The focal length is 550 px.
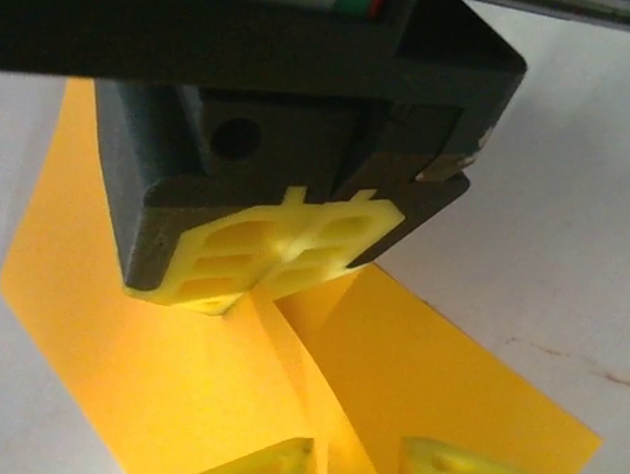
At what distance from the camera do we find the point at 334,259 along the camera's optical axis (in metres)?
0.11

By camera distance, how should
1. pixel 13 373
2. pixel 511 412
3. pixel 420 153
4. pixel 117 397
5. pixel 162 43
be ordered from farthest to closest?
pixel 13 373
pixel 117 397
pixel 511 412
pixel 420 153
pixel 162 43

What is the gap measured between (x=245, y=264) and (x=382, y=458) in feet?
0.27

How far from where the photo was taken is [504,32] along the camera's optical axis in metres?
0.16

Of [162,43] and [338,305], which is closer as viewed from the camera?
[162,43]

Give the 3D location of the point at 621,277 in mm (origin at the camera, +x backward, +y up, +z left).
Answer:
(-128, -10, -75)

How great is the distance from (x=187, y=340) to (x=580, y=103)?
0.444 ft

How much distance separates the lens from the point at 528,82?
0.15m

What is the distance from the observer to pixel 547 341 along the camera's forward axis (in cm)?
13.2

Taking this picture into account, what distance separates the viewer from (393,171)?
0.240ft

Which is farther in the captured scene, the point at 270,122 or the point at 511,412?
the point at 511,412

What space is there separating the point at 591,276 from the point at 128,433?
152 mm

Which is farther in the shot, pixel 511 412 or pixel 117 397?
pixel 117 397

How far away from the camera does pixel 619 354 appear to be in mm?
125

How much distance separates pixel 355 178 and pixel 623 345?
0.09m

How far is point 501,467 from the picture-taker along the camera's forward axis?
75 millimetres

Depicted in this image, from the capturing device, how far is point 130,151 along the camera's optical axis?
7.1cm

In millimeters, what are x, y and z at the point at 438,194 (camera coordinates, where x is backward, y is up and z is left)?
(-84, 7, -19)

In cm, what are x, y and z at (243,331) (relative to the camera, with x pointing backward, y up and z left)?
(-16.4, -2.9, 2.2)

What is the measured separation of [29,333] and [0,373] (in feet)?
0.07

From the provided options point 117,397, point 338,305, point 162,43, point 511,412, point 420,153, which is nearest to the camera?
point 162,43

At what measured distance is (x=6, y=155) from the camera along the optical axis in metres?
0.24

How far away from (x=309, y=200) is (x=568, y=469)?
0.323 feet
